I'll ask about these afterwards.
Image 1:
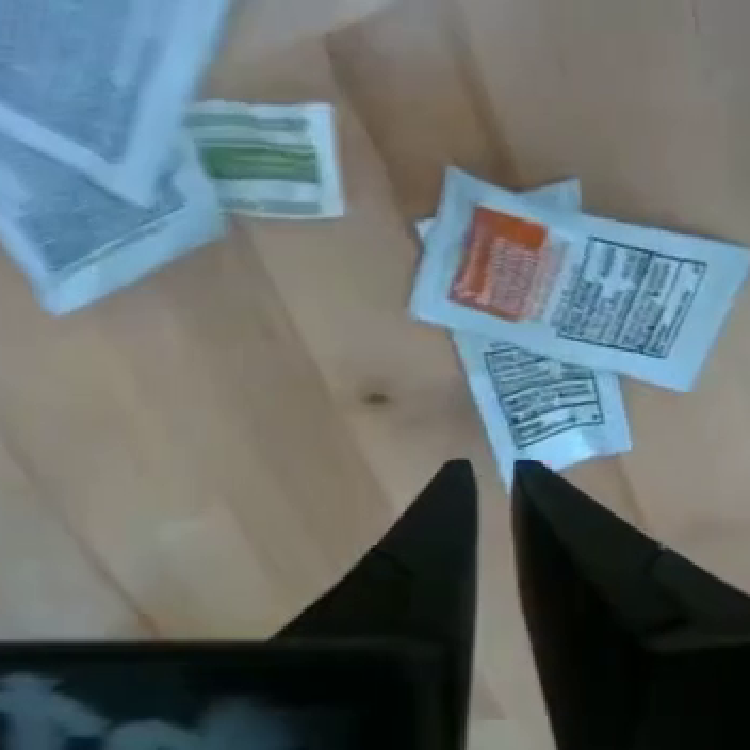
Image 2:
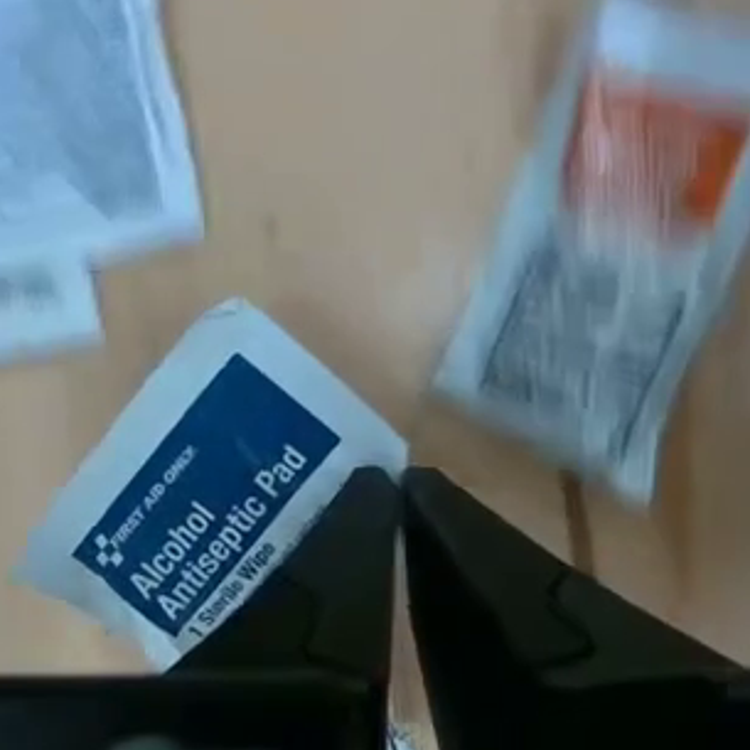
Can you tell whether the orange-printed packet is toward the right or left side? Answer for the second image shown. right
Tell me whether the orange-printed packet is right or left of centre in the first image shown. right
